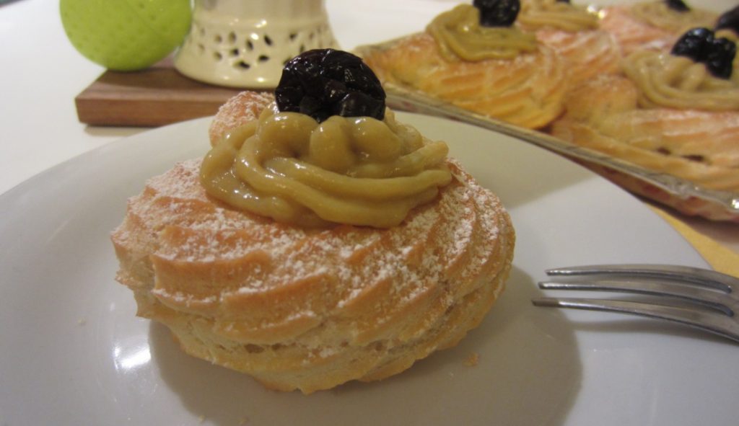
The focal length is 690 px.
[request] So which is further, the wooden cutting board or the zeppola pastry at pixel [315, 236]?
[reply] The wooden cutting board
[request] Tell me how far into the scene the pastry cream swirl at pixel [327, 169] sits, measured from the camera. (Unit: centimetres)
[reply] 15.0 centimeters
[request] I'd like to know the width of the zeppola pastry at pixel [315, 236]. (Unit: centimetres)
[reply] 8.6 centimeters
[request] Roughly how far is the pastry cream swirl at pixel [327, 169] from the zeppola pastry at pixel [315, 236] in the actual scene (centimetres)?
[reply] 1.5 centimeters
